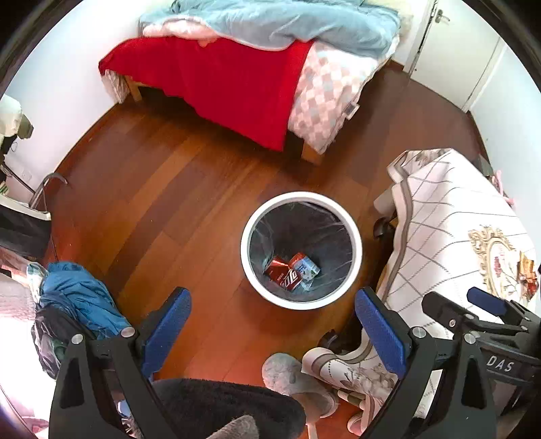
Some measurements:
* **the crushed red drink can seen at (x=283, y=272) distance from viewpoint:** 0.608 metres
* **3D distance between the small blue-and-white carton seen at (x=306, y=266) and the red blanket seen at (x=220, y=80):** 0.712 metres
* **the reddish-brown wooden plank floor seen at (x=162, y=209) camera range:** 0.738 metres
